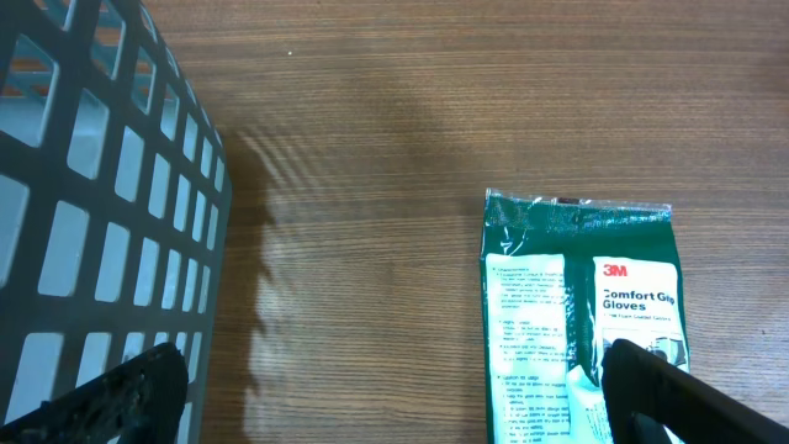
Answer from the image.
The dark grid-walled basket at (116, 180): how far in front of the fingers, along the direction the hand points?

Approximately 2.6 in.

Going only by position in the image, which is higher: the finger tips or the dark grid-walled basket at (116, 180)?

The dark grid-walled basket at (116, 180) is higher in the image.

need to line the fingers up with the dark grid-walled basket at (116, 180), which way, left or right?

Confirmed: left.

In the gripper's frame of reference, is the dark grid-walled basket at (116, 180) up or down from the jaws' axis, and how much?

Go 0.9 in up.

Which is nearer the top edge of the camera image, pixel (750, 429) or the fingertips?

The fingertips are nearer the top of the camera image than pixel (750, 429).

